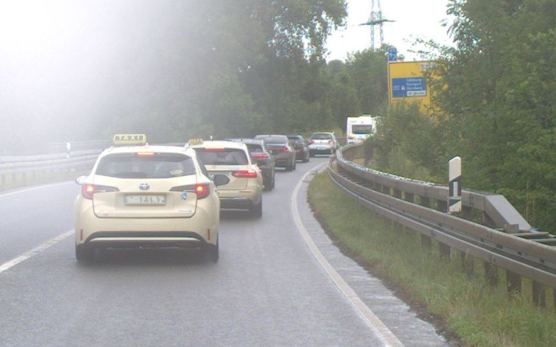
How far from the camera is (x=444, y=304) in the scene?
16404mm

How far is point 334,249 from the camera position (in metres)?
26.0

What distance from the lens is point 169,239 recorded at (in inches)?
856

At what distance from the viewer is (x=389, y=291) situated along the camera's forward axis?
18.5 meters

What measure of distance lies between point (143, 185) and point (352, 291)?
13.4ft

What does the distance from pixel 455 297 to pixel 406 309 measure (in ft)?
1.45

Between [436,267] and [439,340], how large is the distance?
20.0ft

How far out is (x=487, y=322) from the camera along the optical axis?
14558 millimetres

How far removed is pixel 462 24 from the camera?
36163mm

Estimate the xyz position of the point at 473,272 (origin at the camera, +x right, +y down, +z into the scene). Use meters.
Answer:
(2.03, 1.02, 19.43)

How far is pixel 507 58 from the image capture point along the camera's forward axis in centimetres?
3042

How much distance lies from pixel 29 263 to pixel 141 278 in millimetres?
3024

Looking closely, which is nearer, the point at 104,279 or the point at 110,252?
the point at 104,279

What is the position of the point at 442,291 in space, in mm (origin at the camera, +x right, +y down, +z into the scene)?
(1489, 1064, 16964)

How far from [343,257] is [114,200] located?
12.2 ft

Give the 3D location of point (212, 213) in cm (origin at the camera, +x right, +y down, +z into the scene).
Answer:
(-76, 47, 2181)

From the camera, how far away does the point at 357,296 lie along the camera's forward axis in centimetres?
1781

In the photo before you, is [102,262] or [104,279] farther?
[102,262]

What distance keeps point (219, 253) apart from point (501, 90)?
14533mm

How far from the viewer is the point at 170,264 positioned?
22494 millimetres
